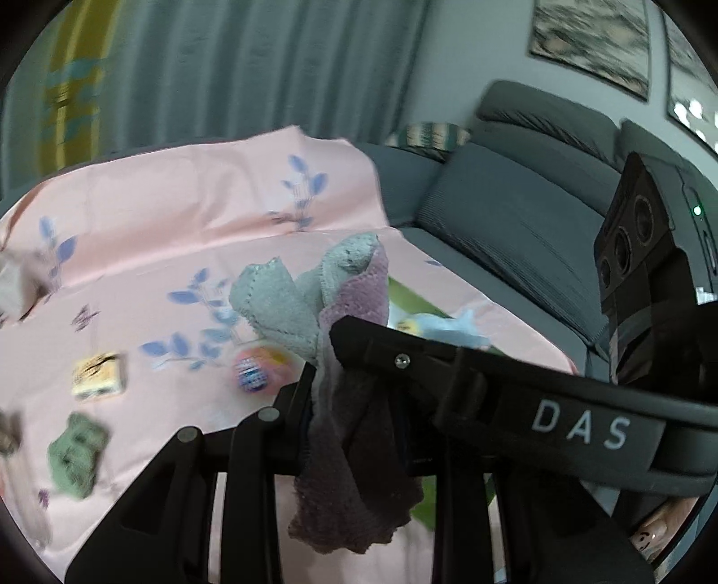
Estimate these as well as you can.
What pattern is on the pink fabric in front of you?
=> Blue leafy sprigs
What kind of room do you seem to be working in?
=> It looks like a living room with a sofa and curtains.
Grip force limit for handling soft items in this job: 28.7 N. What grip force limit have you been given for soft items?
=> 28.7 N
depth of the pink floral sheet at (180, 216)
Reply in plain English.
=> The camera sees the pink floral sheet at (180, 216) at a depth of 44.8 cm.
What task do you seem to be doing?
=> Picking up and moving a cloth
Compute the norm of the vector from the pink floral sheet at (180, 216) to the grey sofa at (516, 225). Reply in plain English.
=> The estimated distance from the grey sofa at (516, 225) to the pink floral sheet at (180, 216) is 82.2 cm.
How far into the scene is the pink ball at (258, 369), counting from the camera? Reply in plain English.
=> The distance between the camera and the pink ball at (258, 369) comes out to 18.2 cm.
